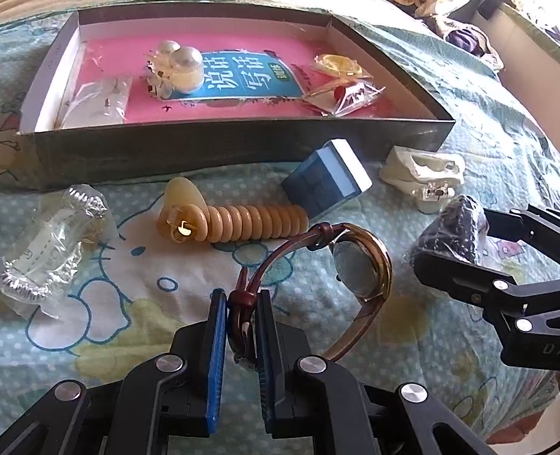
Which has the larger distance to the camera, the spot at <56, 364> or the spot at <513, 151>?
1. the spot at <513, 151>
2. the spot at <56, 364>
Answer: 1
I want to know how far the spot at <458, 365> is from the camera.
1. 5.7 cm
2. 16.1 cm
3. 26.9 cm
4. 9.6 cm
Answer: 2
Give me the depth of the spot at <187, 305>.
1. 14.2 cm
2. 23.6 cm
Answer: 1
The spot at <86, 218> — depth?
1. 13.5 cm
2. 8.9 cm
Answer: 1
